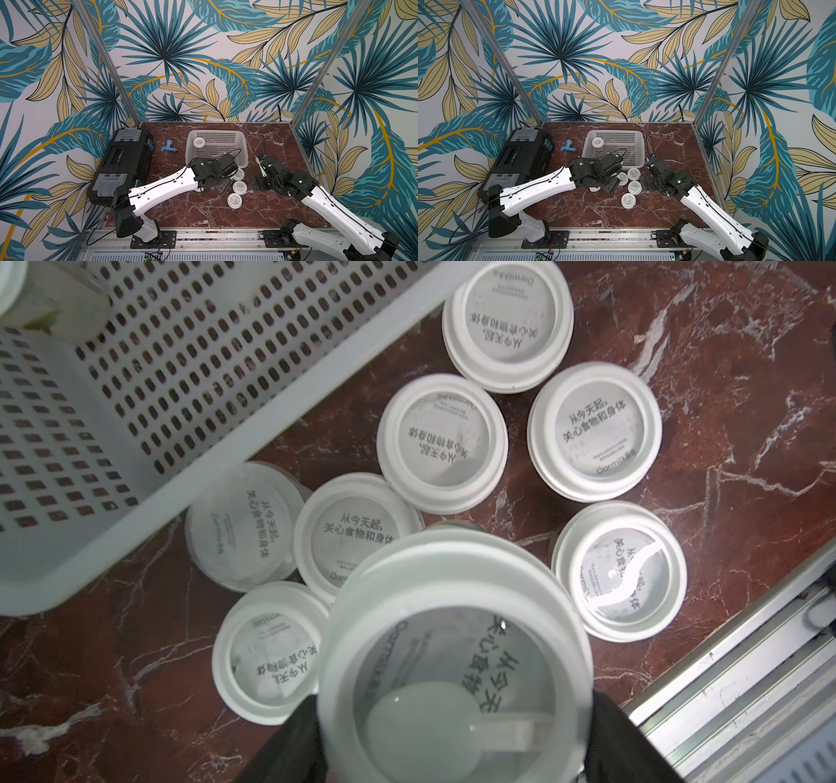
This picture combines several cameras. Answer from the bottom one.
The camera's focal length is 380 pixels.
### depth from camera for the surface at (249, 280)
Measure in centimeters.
Roughly 27.5 cm.

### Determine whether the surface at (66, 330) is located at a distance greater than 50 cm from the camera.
No.

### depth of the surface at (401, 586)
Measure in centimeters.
Roughly 8.4 cm.

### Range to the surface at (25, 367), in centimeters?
Roughly 27.2 cm.

